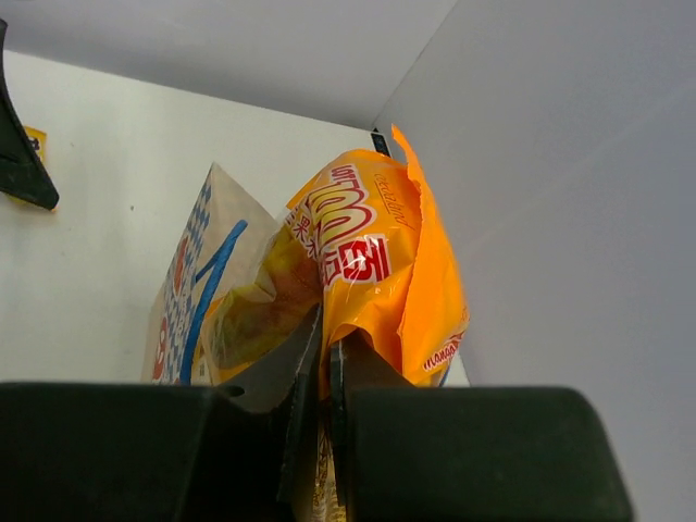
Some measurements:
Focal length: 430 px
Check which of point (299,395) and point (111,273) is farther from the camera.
Of point (299,395) and point (111,273), the more remote from the camera is point (111,273).

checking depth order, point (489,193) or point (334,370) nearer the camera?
Comparing how far point (489,193) and point (334,370) are from the camera, the nearer is point (334,370).

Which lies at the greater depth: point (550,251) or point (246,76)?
Of point (550,251) and point (246,76), the one sitting further away is point (246,76).

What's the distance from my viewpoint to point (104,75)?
Measured from the camera, point (104,75) is 25.7 inches away.

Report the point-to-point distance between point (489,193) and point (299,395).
Straight-line distance, point (489,193) to point (299,395): 26.3 inches.

